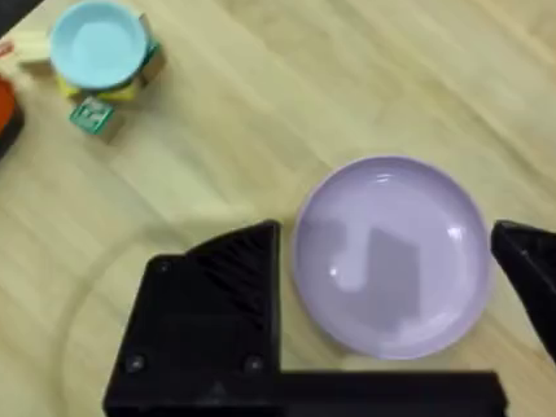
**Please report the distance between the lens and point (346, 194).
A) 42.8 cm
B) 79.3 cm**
A

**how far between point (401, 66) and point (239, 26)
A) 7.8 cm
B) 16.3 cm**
B

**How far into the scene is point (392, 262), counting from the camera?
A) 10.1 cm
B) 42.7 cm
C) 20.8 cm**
B

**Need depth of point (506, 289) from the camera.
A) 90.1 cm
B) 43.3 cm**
B

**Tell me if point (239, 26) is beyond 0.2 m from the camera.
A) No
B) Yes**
B

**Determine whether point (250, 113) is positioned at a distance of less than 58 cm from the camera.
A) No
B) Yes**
B

